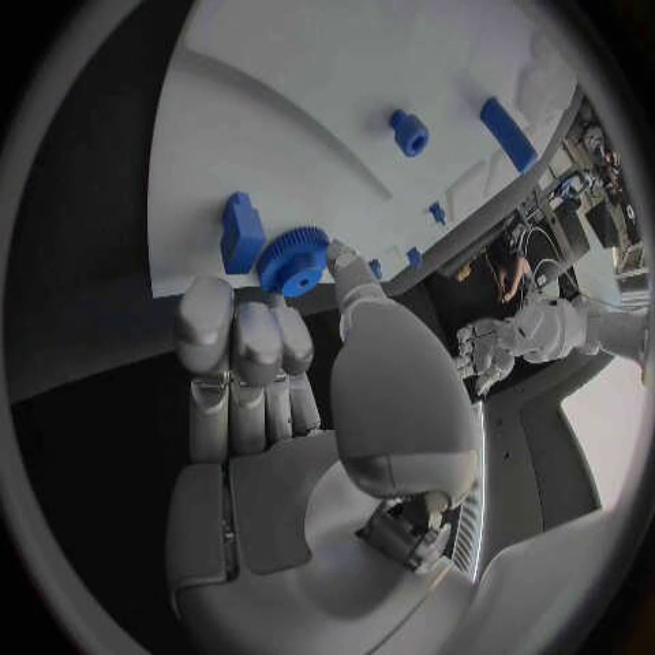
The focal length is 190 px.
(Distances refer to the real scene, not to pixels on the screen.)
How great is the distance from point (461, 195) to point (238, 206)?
0.23 meters

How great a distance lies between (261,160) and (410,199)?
0.13 meters

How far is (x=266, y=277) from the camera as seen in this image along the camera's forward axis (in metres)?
0.12

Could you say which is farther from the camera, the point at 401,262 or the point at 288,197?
the point at 401,262

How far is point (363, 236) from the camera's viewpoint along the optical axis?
16.2cm

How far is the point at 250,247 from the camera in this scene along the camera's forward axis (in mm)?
69

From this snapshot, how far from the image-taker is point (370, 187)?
0.350ft

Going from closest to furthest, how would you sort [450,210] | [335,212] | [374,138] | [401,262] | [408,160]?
[374,138], [408,160], [335,212], [450,210], [401,262]

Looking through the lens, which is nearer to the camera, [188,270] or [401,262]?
[188,270]

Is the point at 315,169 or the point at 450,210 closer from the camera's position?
the point at 315,169

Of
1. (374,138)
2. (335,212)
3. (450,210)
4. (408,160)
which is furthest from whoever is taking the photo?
(450,210)

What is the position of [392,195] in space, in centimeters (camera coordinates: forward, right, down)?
(12.0, 5.3, -8.0)

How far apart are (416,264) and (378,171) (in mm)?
210

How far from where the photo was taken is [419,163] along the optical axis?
92mm

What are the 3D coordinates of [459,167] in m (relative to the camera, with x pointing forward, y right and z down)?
(0.114, 0.124, -0.117)

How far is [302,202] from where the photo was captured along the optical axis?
9.5cm

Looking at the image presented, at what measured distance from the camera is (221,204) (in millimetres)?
71

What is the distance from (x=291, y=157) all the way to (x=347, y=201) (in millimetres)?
52

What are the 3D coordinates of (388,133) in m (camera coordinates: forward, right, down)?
(0.061, 0.029, -0.070)

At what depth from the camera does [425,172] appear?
0.349ft

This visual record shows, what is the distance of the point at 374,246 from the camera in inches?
7.53

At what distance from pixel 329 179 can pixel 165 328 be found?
0.532 feet

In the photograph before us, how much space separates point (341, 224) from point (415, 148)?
0.257 ft
